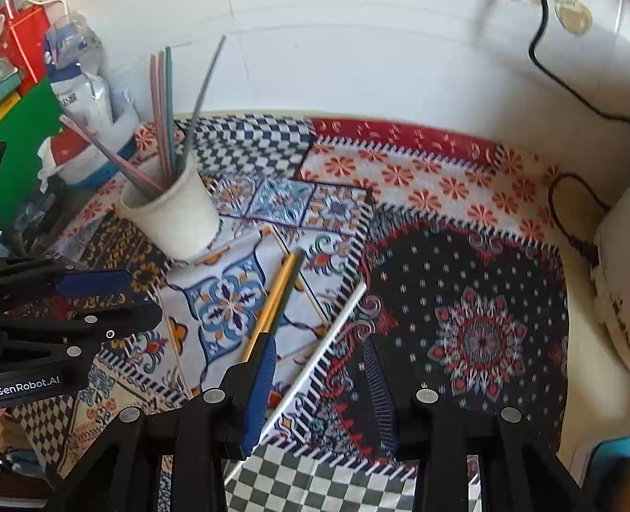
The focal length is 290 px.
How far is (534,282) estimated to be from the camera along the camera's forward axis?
0.797 ft

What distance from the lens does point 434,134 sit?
0.306 metres

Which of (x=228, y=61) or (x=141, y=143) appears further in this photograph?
(x=141, y=143)

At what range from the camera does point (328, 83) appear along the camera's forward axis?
0.311 metres

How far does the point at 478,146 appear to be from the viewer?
295 mm

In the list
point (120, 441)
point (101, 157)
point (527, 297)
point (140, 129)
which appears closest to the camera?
point (120, 441)

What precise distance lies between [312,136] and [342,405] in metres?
0.333

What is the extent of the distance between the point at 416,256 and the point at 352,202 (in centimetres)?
9.5

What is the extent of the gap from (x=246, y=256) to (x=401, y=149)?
0.238 metres

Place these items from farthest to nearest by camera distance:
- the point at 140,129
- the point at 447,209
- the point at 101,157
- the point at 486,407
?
the point at 140,129, the point at 101,157, the point at 447,209, the point at 486,407

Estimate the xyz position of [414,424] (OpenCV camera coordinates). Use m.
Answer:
(0.028, 0.047, 0.067)

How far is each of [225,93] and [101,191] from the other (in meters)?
0.262

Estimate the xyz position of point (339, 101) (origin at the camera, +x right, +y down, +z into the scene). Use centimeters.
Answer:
(3.1, -19.9, 32.9)

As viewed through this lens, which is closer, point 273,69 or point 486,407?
point 486,407

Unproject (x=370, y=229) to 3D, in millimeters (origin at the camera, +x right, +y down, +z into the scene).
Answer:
(57, -28, 295)

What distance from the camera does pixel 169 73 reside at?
0.230 m

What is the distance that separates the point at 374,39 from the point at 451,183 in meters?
0.196

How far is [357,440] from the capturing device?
19.4 centimetres

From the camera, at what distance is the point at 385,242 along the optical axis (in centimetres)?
28.7

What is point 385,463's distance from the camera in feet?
0.590

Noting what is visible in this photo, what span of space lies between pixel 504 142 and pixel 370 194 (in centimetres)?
19.3

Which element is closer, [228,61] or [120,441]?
[120,441]

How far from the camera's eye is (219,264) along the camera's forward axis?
11.40 inches
